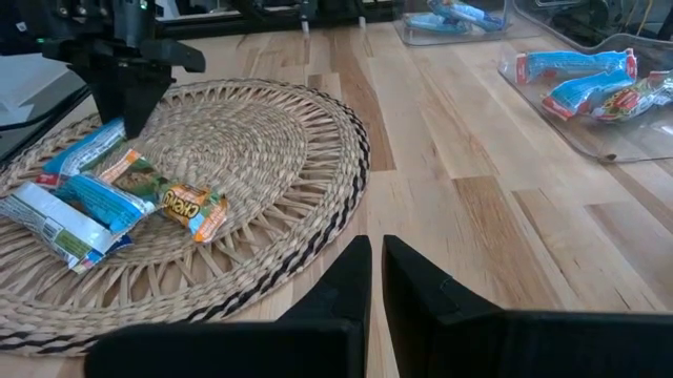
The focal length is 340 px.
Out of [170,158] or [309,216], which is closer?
[309,216]

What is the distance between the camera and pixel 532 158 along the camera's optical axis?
314 mm

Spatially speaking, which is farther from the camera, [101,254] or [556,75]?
[556,75]

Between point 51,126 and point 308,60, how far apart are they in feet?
1.158

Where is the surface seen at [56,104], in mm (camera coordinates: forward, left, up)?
(465, 394, 117)

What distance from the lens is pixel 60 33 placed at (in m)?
0.299

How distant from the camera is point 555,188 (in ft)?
0.924

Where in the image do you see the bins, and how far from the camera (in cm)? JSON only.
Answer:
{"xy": [588, 120], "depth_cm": 34.2}

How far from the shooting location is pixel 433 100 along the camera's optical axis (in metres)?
0.407

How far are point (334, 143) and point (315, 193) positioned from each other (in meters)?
0.077

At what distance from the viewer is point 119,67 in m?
0.340

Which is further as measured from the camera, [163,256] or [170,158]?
[170,158]

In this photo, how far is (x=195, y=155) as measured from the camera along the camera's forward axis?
343 mm

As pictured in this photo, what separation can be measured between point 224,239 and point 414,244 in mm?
143

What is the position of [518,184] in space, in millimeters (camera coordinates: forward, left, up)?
(289, -151, 4)

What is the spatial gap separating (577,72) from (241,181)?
0.378m

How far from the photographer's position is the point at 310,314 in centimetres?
5.9

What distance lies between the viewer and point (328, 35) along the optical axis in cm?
61.5
